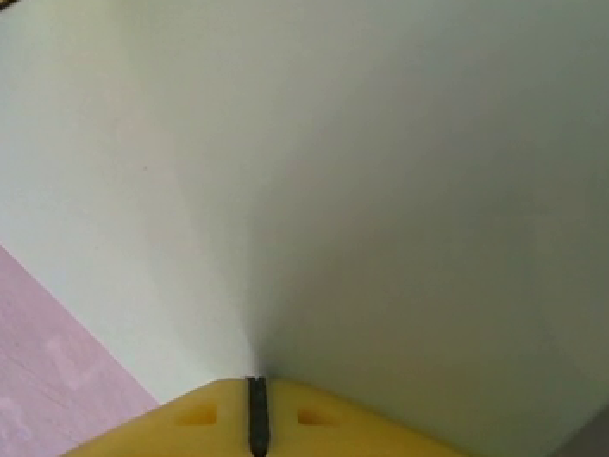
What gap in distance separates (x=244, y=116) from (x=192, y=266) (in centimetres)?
2.8

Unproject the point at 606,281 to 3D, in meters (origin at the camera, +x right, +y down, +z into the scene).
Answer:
(0.025, 0.004, 0.058)

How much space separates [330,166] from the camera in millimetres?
70

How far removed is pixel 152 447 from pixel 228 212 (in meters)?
0.03

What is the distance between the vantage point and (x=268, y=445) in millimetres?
73

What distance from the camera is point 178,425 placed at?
0.255 ft

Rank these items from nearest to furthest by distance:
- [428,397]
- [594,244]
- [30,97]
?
[594,244] < [428,397] < [30,97]

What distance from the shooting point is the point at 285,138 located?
0.07 m

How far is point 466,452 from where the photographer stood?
7.8cm

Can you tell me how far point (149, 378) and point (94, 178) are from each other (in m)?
0.04

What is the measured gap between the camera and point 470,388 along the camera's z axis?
7.3 centimetres

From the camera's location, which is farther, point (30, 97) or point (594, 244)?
point (30, 97)

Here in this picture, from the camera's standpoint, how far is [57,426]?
0.16 metres

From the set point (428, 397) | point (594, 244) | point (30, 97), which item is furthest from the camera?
point (30, 97)

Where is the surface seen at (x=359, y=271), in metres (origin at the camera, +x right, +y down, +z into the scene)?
(0.006, 0.005, 0.075)

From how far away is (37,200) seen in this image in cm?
11.4

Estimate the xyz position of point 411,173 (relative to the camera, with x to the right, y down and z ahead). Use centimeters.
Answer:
(1.0, -0.5, 6.4)

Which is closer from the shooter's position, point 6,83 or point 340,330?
point 340,330

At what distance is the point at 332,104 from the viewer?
6.6cm

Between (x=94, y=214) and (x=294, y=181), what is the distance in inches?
1.73

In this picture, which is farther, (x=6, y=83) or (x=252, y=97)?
(x=6, y=83)

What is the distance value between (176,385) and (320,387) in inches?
1.33
